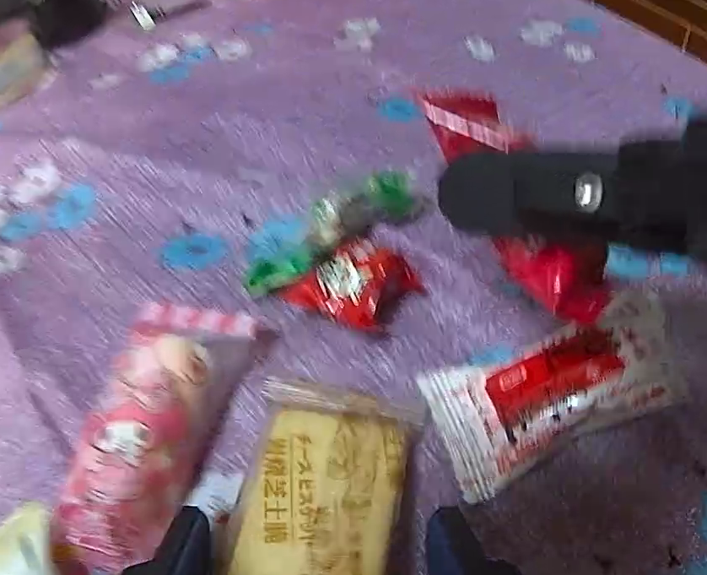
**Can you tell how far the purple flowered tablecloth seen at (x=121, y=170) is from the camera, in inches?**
around 7.9in

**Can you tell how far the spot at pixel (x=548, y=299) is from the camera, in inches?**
around 4.0in

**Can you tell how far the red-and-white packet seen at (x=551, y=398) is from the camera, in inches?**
around 4.9in

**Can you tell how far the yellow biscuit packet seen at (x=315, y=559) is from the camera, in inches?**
around 3.8in

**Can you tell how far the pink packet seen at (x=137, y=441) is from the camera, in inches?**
around 4.6in

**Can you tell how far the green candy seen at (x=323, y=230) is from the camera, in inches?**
around 6.6in

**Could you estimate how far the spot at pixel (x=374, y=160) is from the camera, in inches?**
around 8.5in

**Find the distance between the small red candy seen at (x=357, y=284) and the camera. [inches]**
around 5.9in

